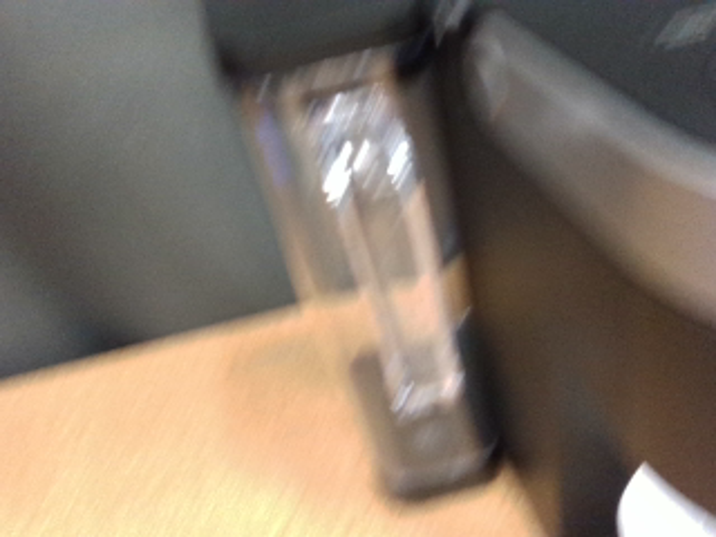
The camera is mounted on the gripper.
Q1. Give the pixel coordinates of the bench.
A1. (x=180, y=448)

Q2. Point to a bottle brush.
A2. There isn't a bottle brush in this view.

